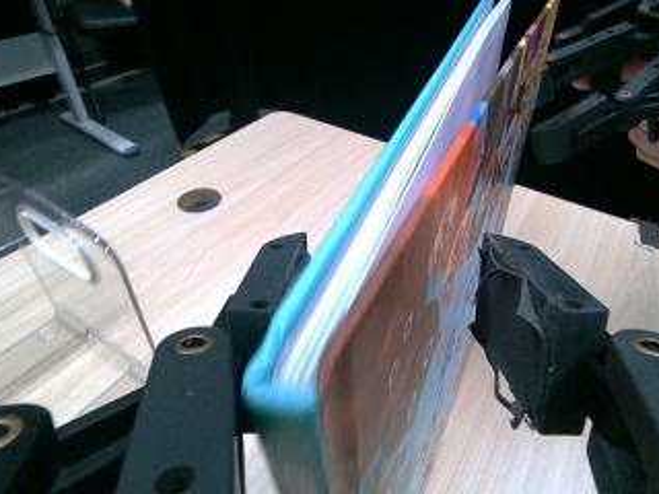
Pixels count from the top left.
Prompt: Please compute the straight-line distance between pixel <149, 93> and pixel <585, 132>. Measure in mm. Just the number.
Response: 2479

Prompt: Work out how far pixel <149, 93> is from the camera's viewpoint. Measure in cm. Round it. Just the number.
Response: 235

